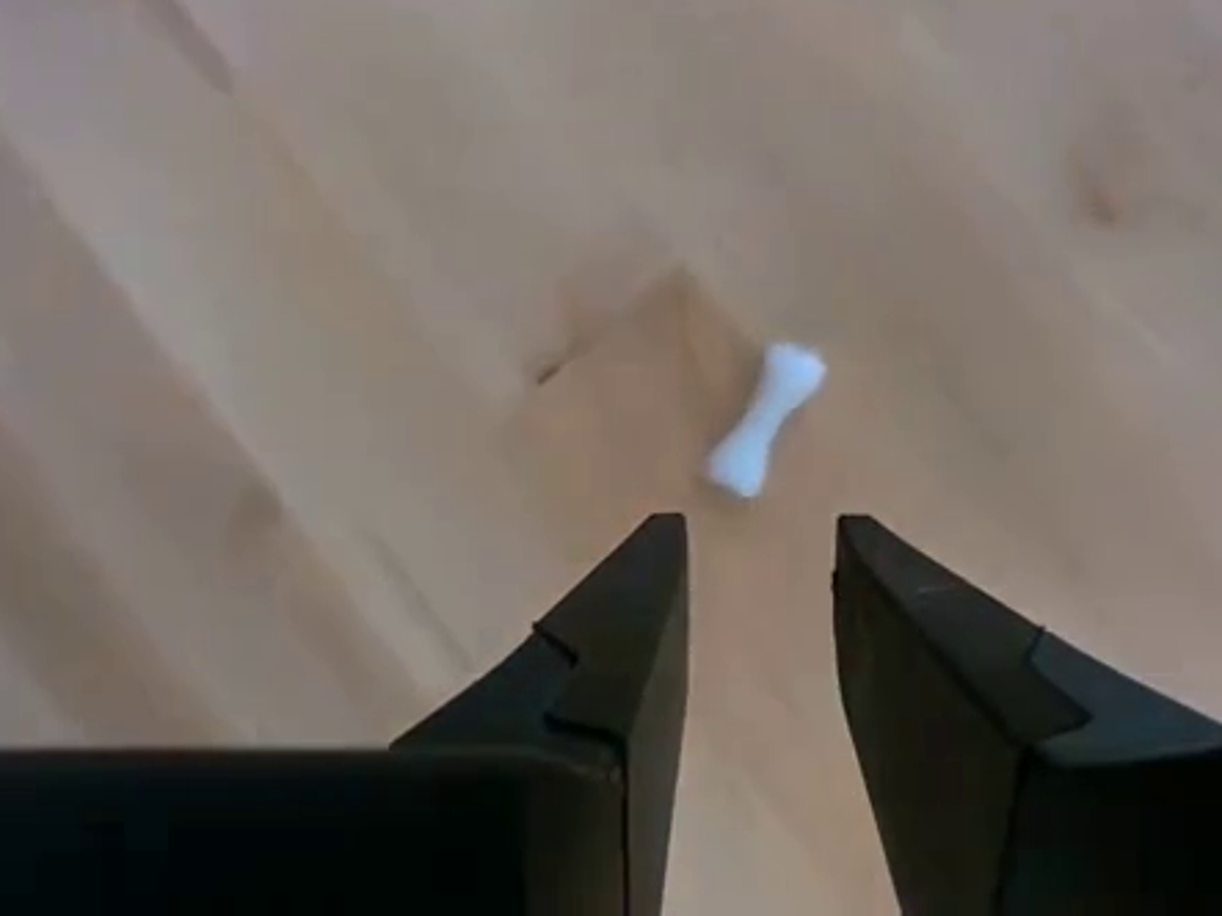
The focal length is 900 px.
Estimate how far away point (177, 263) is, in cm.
16.8
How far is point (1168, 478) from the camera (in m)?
0.13
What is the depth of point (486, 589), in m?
0.16
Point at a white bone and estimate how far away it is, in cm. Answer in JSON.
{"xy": [793, 373], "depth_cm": 14.0}
